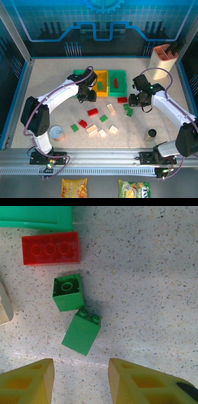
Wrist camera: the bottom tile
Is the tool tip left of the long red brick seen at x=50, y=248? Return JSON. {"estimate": false}
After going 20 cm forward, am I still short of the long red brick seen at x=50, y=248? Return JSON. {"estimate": false}
